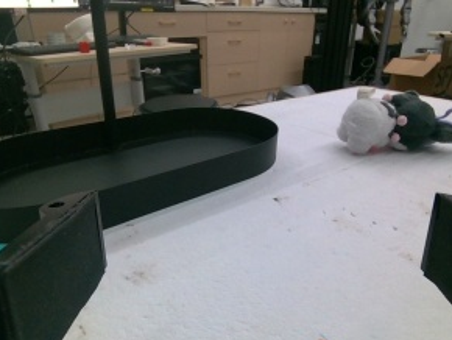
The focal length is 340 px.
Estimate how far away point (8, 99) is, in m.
2.346
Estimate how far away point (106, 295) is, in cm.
18.0
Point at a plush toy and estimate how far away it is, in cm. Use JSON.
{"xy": [395, 120], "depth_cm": 34.1}
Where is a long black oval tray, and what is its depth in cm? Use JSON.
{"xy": [172, 155], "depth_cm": 35.5}
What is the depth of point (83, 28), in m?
1.605
